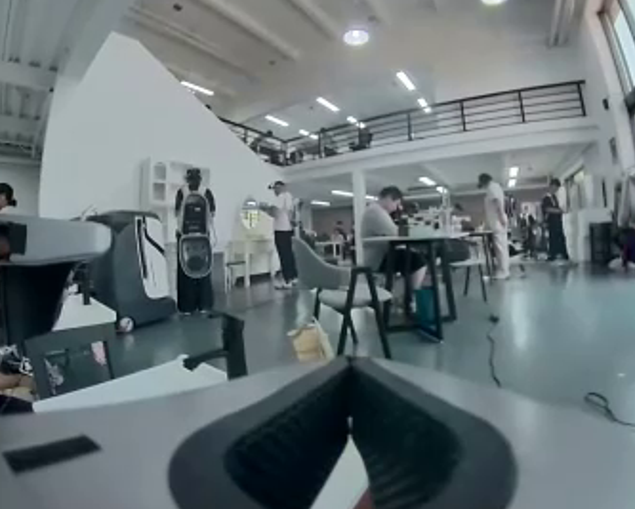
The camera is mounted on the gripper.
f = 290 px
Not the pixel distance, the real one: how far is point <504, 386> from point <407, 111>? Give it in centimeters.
607 cm.

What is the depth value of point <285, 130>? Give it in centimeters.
880 cm.

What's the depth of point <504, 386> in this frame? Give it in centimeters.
124 cm.

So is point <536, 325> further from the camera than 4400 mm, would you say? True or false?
False.

